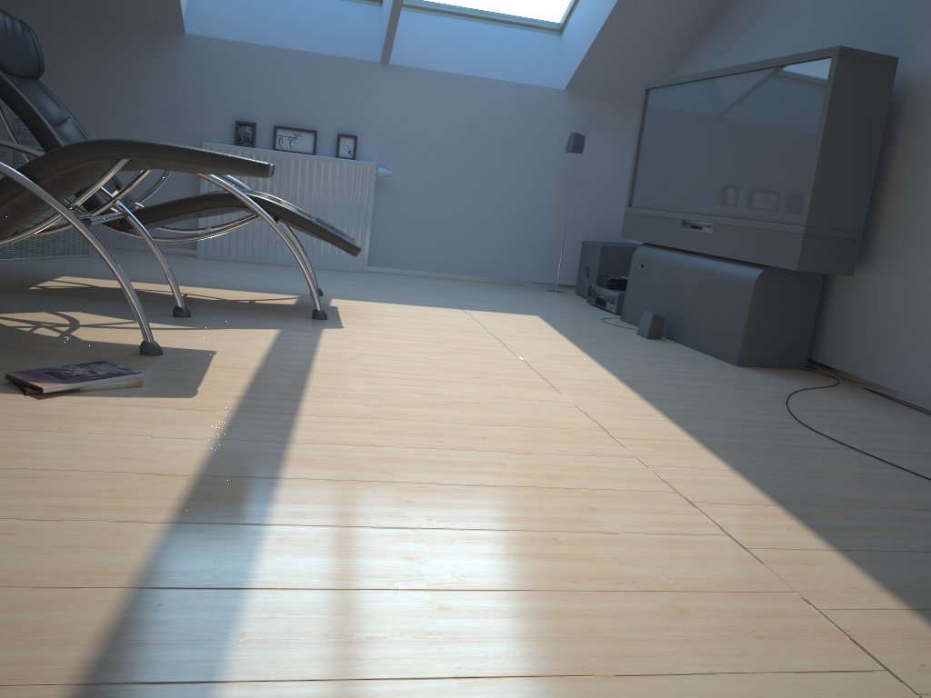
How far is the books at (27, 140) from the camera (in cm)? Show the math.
Endpoints: (16, 115), (37, 150)
True size ~ 24.1 cm
Size in the image = sqrt((37 - 16)**2 + (150 - 115)**2) = 41 px
Focal length ~ 810 px
Depth = focal length * true size / size in the image = 810 * 24.1 / 41 = 476.1 cm
